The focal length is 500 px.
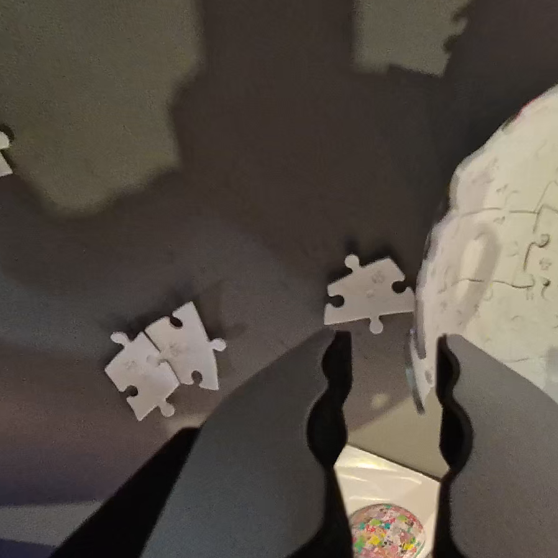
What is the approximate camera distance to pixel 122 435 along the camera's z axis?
0.800 feet

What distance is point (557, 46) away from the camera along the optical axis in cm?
17.1

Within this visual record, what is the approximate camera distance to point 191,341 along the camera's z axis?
8.72 inches

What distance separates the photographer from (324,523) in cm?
6.9

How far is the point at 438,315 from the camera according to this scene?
0.428ft

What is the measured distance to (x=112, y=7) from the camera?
196 millimetres

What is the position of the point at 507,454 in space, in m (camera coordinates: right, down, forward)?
(0.039, 0.030, 0.076)

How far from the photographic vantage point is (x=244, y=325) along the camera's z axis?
0.218 metres

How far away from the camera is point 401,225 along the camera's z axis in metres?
0.196

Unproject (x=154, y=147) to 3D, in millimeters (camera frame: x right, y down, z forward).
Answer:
(-40, -42, 205)

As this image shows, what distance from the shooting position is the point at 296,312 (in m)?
0.213
